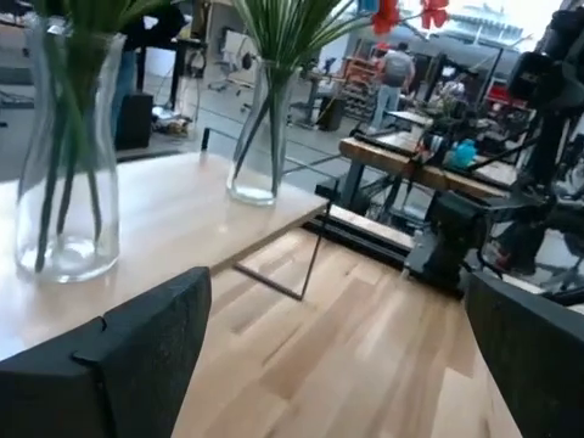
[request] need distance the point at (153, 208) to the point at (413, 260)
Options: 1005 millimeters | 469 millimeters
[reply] 469 millimeters
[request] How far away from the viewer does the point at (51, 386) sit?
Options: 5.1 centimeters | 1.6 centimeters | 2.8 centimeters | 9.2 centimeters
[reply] 5.1 centimeters
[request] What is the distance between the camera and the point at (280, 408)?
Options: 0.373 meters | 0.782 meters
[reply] 0.373 meters
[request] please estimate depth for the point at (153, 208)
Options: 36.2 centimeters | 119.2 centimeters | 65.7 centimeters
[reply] 36.2 centimeters
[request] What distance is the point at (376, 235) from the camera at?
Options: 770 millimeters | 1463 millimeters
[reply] 770 millimeters
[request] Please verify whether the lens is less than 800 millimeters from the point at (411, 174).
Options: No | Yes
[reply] No
